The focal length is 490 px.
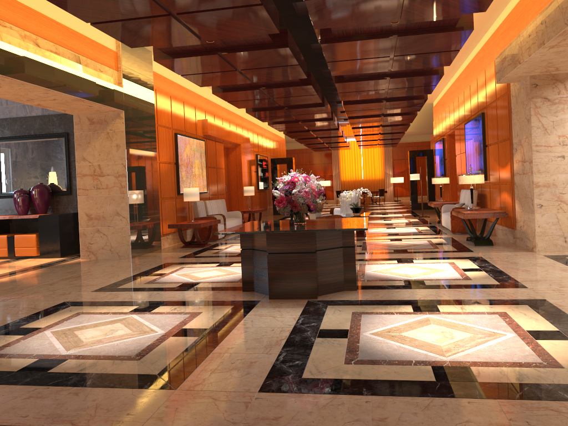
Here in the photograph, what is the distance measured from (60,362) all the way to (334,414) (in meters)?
2.12

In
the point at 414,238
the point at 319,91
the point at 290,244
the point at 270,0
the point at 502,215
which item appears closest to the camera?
the point at 290,244

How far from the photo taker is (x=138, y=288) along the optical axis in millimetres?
6215

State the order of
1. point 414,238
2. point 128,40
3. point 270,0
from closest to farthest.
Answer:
point 270,0 → point 128,40 → point 414,238

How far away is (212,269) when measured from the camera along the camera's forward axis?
24.3ft

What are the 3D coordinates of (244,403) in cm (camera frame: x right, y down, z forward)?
(-22, 116, 272)

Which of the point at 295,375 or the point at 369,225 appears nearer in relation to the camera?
the point at 295,375

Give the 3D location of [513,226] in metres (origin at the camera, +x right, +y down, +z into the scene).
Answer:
(4.05, 0.58, 8.66)

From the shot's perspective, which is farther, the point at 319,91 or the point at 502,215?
the point at 319,91

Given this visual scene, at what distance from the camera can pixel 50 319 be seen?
4.80 meters

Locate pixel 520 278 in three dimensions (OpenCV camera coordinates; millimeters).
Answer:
(2767, 992, 5749)

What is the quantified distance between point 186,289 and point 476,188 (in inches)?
316

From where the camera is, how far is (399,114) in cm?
1554

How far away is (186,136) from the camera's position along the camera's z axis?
12108 millimetres

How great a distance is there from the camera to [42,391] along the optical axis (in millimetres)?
3027

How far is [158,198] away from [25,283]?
12.3 feet

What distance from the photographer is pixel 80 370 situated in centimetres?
335

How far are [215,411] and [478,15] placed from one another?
8731mm

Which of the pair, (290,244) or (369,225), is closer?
(290,244)

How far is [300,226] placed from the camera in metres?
5.45

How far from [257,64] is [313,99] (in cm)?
377

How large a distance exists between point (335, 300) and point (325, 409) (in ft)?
8.07

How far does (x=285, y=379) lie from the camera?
3.04m
